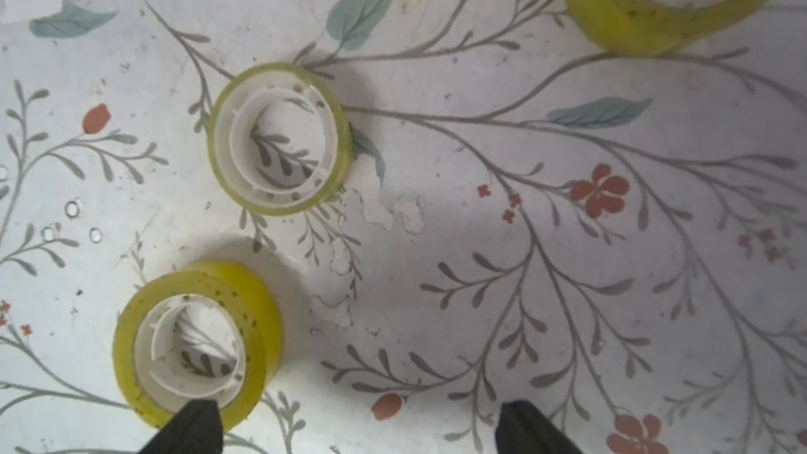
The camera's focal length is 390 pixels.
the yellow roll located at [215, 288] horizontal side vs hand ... Left
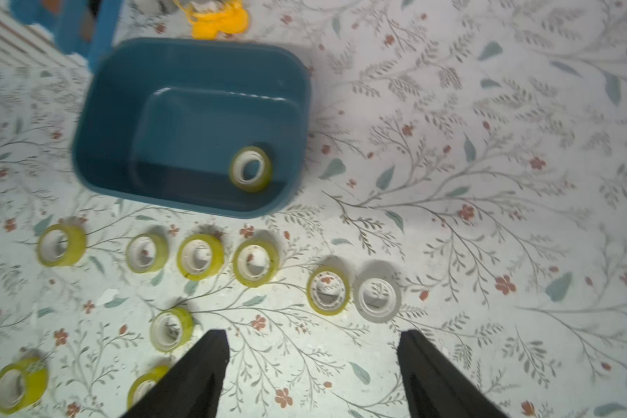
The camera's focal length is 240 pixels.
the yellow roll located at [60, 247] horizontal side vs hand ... Left
